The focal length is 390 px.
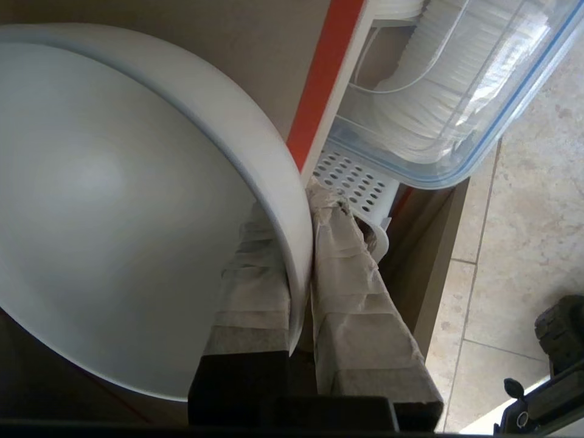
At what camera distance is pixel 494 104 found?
11.40 inches

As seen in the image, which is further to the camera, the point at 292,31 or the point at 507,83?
the point at 507,83

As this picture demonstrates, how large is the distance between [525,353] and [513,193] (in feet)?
1.08

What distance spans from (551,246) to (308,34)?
2.135ft

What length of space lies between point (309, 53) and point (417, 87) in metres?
0.21

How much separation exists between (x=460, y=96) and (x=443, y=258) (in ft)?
0.56

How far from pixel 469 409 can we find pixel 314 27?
97.1 cm

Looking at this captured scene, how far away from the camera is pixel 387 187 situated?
19.28 inches

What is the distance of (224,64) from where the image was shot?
14.2 centimetres

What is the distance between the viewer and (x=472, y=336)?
0.78 meters

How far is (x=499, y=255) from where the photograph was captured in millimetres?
677

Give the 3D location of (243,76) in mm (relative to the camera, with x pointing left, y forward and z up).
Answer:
(18, 141, 52)

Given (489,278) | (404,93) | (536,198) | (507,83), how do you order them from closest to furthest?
1. (507,83)
2. (404,93)
3. (536,198)
4. (489,278)

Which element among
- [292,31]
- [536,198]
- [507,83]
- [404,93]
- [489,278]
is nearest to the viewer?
[292,31]

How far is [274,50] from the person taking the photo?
0.13 m

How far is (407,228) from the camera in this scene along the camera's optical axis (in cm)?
61.5

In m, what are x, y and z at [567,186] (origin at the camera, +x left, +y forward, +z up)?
(-0.388, 0.579, 0.046)

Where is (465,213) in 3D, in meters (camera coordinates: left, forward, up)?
(-0.285, 0.668, 0.010)

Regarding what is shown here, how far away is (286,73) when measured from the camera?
13.4 centimetres

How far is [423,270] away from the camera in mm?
426

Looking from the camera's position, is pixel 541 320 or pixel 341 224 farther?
pixel 541 320

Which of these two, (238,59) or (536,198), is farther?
(536,198)

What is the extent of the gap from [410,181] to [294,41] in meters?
0.24
